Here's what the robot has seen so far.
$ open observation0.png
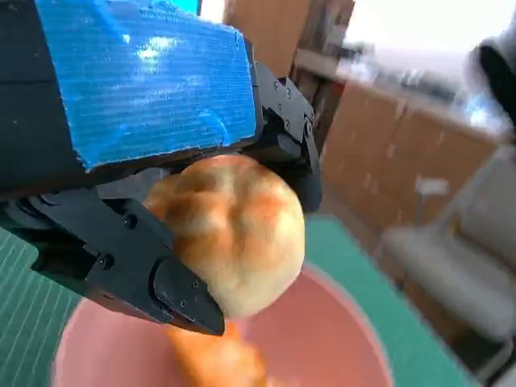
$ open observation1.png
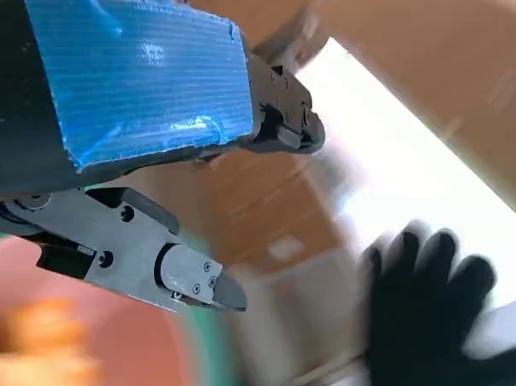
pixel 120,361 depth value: 307 mm
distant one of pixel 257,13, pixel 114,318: pixel 257,13
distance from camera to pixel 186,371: 303 mm
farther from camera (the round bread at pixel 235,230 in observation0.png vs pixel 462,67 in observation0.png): pixel 462,67 in observation0.png
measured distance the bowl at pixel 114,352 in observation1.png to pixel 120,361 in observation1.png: 10 mm
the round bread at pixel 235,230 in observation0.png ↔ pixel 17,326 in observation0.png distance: 265 mm
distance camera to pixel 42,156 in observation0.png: 50 mm
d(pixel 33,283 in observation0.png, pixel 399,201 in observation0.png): 1900 mm
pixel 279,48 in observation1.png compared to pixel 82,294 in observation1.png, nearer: pixel 82,294 in observation1.png
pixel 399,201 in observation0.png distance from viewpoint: 1876 mm
